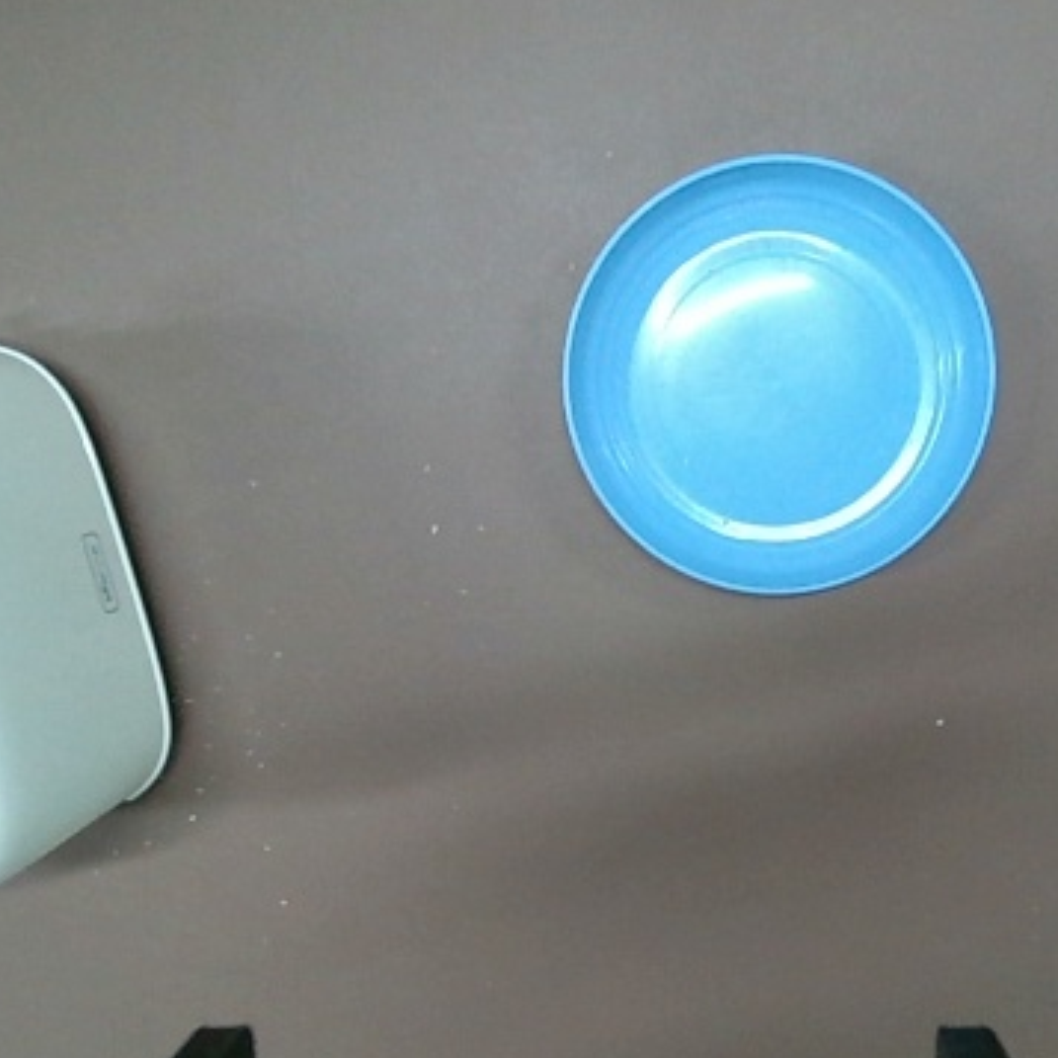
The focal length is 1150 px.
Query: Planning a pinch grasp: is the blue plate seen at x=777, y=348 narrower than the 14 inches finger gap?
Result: Yes.
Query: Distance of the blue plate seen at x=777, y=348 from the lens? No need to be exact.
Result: I'd estimate 21 inches.
